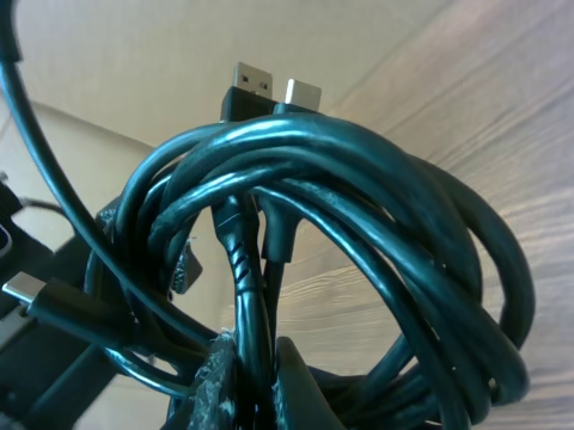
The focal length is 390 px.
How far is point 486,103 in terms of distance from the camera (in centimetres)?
49.7

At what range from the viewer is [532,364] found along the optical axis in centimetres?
36.5

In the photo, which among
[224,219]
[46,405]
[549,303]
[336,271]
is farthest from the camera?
[336,271]

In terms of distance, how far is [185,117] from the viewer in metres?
0.939

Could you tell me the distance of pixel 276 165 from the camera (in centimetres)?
8.2

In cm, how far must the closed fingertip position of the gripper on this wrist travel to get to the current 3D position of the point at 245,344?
1.6

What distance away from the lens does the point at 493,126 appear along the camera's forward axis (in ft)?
1.568

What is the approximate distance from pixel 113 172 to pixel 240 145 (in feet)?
3.511

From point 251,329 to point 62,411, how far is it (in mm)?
144

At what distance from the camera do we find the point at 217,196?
8.9cm

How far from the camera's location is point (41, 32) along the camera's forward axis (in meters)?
0.744

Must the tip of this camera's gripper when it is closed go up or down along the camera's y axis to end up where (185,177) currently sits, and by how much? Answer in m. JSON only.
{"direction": "up", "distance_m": 0.043}

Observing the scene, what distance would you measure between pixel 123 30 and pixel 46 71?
10.33 inches

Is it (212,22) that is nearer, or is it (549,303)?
(549,303)

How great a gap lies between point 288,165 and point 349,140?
1.4cm

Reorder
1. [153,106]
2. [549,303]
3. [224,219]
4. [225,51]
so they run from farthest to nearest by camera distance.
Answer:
[153,106], [225,51], [549,303], [224,219]

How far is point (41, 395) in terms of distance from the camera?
0.174 metres

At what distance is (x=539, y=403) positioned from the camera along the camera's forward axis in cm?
35.1

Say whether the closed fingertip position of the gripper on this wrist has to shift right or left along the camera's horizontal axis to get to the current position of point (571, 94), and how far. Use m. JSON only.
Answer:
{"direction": "right", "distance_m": 0.296}

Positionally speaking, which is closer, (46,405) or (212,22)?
(46,405)

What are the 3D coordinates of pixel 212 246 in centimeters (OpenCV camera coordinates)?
(-21.8, 9.2, 112.2)

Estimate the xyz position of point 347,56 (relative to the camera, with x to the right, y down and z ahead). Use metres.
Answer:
(0.113, -0.298, 0.731)

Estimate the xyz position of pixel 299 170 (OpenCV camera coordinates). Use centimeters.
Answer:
(0.2, -0.9, 8.1)

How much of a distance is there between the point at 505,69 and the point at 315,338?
1.578ft

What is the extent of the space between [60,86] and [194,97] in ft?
1.078

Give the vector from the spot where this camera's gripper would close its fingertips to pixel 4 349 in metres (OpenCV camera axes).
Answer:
(-0.128, 0.029, 0.080)

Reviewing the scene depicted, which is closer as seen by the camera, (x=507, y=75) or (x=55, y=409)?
(x=55, y=409)
